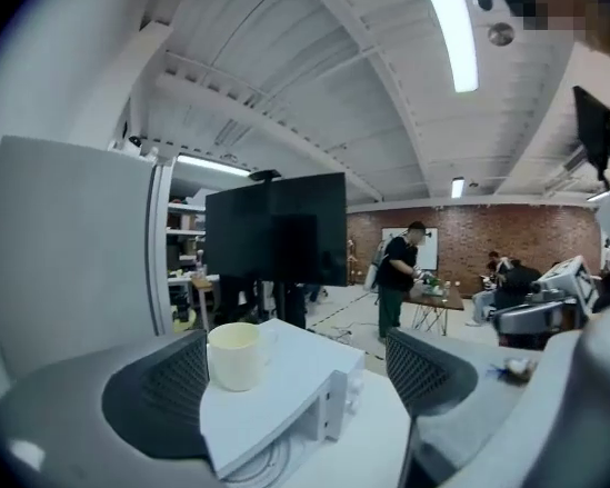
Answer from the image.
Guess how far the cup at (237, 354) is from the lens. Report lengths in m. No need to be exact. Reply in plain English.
Somewhere near 0.2 m.

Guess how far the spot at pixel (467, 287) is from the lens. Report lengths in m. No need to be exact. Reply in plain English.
Somewhere near 3.1 m.

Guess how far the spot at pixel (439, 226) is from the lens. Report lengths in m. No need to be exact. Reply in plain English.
Somewhere near 3.7 m.

